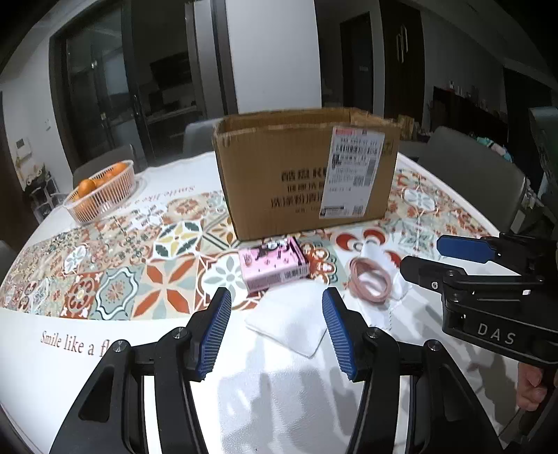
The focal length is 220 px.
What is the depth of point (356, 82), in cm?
238.7
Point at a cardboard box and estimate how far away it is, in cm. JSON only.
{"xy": [274, 161], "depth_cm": 22.5}
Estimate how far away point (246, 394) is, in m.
0.148
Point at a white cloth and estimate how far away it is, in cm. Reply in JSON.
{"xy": [287, 314], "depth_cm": 20.9}
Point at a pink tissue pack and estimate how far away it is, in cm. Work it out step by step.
Location: (276, 262)
Opposite edges: (241, 272), (303, 254)
Span in the image = √((303 − 241)² + (272 − 254)²) = 65 px
Physical span ≈ 6.8 cm
Distance from the camera = focal length × physical span ÷ span in the image = 220 × 6.8 ÷ 65 = 23.0 cm
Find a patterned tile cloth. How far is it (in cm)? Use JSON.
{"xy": [159, 261], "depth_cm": 28.2}
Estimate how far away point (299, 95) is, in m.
1.224
